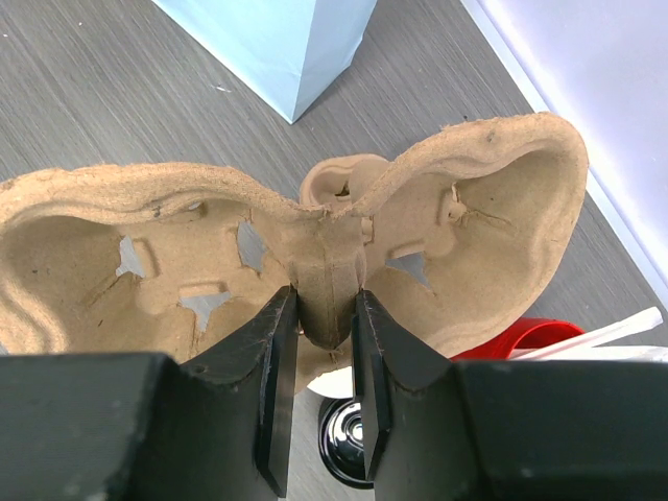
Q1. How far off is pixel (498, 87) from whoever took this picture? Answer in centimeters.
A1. Depth: 52.5 centimeters.

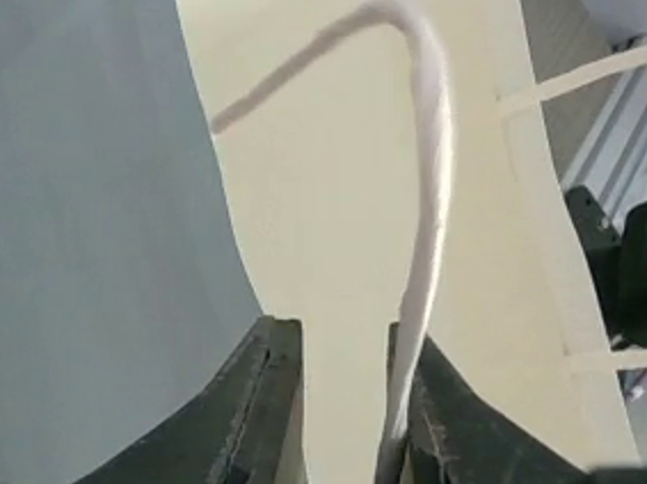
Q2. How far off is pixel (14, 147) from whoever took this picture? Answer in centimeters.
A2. Depth: 28.1 centimeters.

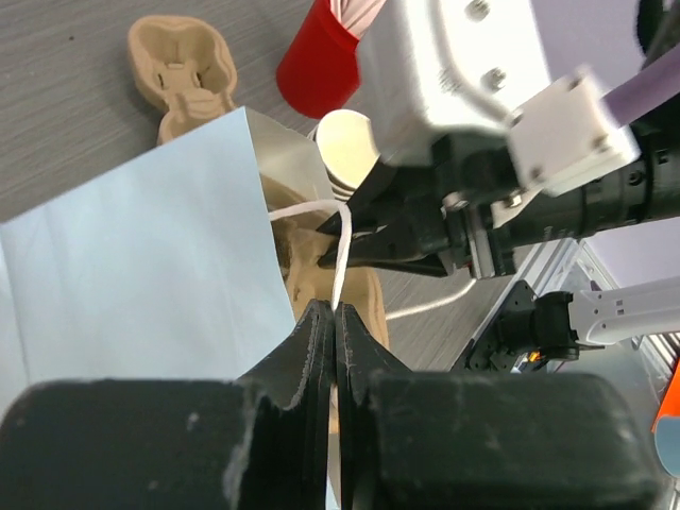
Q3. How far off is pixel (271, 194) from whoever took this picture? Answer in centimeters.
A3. Depth: 28.6 centimeters.

